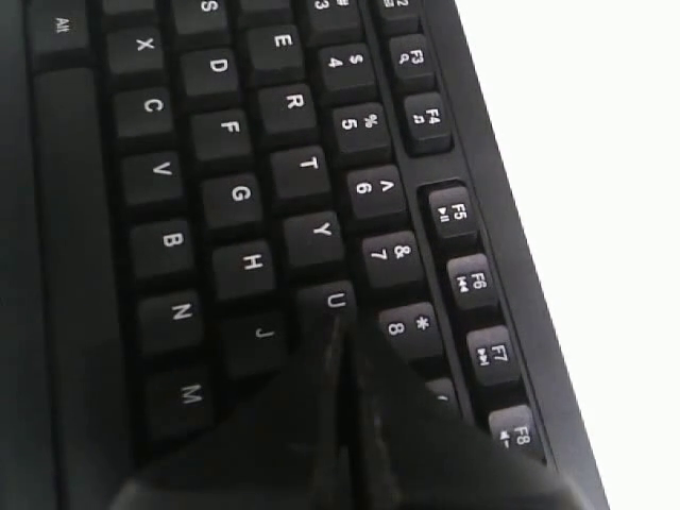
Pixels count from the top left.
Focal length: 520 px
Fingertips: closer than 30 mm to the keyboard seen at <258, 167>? no
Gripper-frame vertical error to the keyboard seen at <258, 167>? 41 mm up
